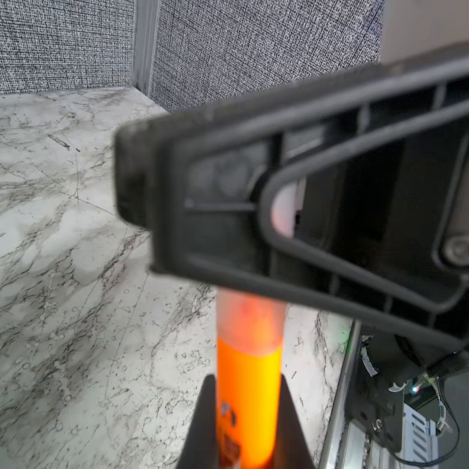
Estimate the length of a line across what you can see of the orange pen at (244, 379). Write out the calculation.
Actual span ≈ 1.5 cm
Endpoints: (216, 379), (281, 379)
Apparent span = 281 − 216 = 65 px
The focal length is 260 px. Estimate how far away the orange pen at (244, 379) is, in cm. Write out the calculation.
Distance from the camera = focal length × actual span ÷ apparent span = 260 × 1.5 ÷ 65 = 6.0 cm
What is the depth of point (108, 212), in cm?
38.0
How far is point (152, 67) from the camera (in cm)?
69.8
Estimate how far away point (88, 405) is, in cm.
23.0
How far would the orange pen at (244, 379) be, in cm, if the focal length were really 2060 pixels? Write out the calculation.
Distance from the camera = focal length × actual span ÷ apparent span = 2060 × 1.5 ÷ 65 = 47.5 cm
